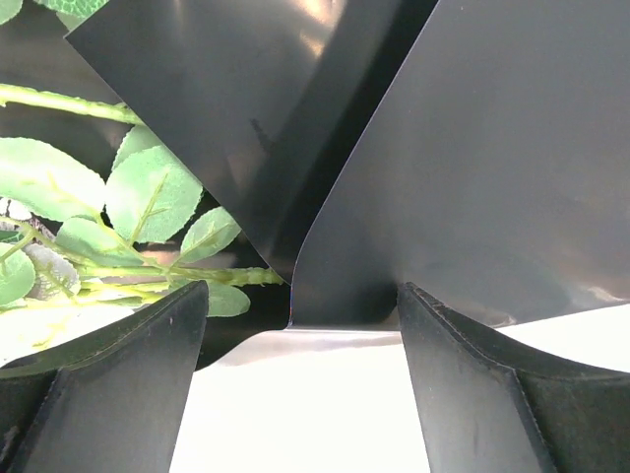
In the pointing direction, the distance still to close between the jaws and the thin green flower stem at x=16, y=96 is 0.030 m.
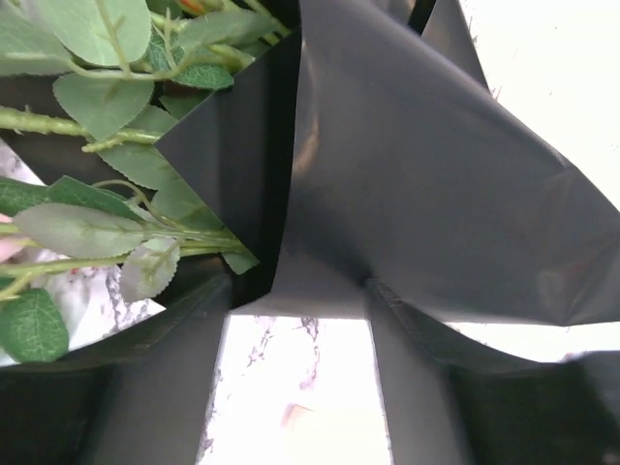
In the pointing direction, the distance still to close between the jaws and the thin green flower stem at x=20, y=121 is 0.042 m.
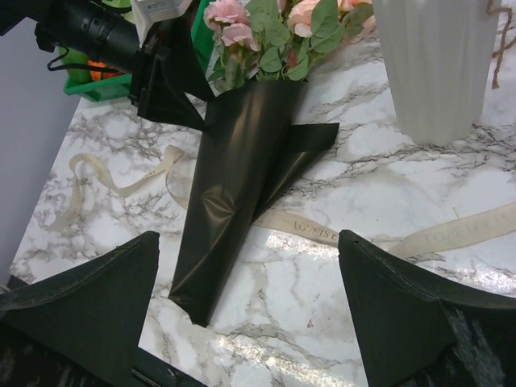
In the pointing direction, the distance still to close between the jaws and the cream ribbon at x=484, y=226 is 0.088 m.
